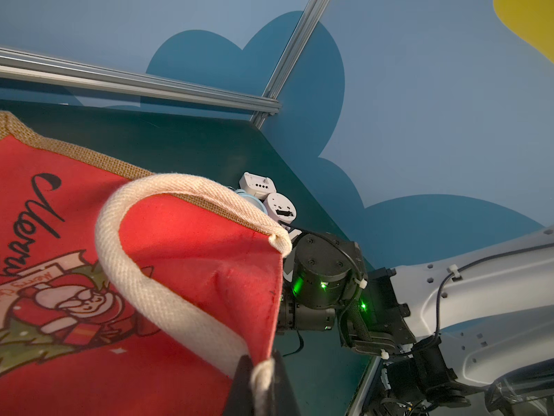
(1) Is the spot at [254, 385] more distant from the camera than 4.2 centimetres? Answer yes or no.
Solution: Yes
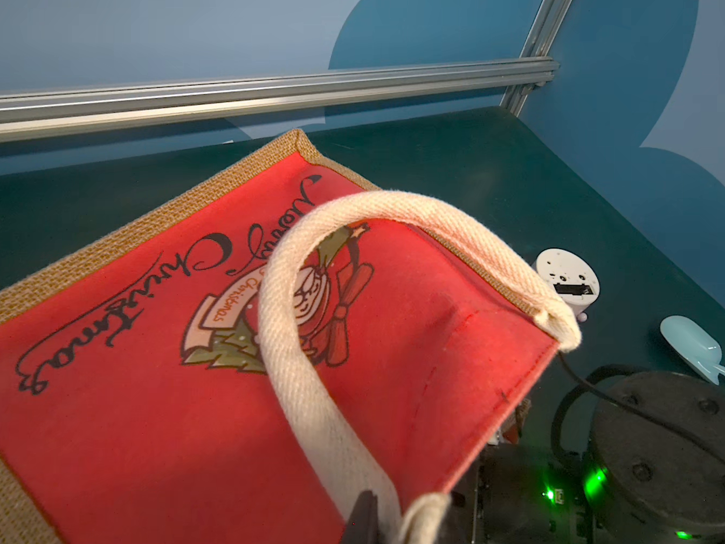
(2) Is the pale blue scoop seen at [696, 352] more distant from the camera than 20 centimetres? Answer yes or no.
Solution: Yes
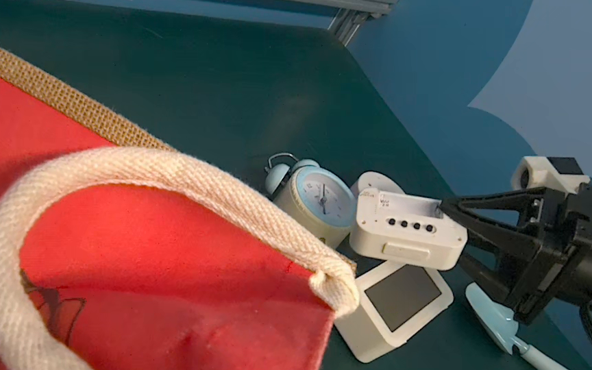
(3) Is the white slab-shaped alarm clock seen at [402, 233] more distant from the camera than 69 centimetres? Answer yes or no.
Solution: No
